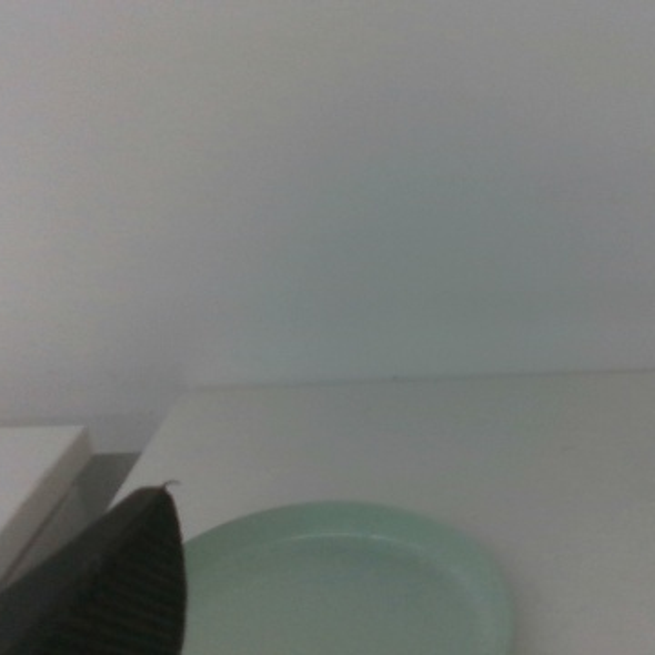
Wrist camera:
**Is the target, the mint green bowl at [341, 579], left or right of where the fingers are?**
Left for the mint green bowl at [341, 579].

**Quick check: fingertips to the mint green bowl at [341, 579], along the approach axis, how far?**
Still 248mm.

